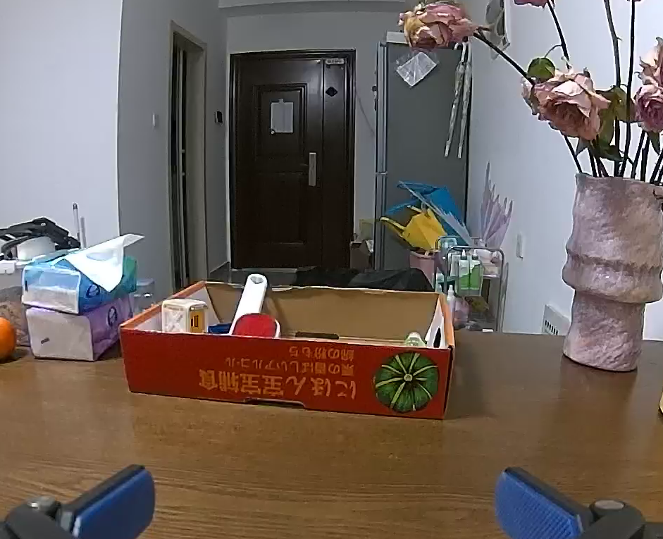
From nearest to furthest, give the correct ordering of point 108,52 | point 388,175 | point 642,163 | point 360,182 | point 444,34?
1. point 444,34
2. point 642,163
3. point 108,52
4. point 388,175
5. point 360,182

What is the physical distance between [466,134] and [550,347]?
2.602 metres

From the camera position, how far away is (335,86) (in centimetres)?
470.1

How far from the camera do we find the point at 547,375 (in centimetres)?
57.5

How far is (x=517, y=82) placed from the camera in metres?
1.968

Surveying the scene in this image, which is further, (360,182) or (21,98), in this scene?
(360,182)

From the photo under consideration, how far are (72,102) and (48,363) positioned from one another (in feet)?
8.563

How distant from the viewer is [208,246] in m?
4.393

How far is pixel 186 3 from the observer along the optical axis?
3.601 m

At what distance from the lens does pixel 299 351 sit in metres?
0.468

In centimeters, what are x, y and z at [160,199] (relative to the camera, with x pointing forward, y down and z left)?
(345.7, -50.5, 115.8)

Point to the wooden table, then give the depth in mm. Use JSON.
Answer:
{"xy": [298, 473], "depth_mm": 373}

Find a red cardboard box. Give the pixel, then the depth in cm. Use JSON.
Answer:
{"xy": [287, 378], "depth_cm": 47.6}

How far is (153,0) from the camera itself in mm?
2996

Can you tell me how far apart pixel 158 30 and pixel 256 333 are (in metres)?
3.300

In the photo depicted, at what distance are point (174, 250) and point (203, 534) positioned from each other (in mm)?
3653

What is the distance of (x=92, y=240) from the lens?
110.50 inches

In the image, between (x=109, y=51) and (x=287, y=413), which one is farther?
(x=109, y=51)

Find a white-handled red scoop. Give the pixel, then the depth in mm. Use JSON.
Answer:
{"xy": [253, 309], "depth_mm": 625}

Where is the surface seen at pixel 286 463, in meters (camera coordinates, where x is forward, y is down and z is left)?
(0.388, 0.150, 0.035)
